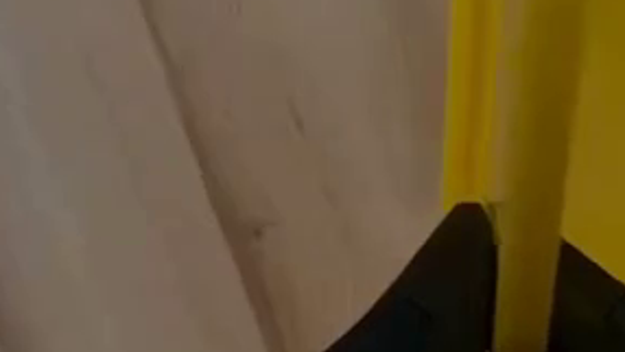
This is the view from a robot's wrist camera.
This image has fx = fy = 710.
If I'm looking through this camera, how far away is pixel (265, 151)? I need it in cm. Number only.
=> 21
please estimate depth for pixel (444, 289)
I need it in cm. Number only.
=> 8
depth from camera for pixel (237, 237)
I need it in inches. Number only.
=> 9
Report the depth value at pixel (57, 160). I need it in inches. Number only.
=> 9
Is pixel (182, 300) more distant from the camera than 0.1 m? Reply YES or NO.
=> YES
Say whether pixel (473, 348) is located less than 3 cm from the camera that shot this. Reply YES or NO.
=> NO
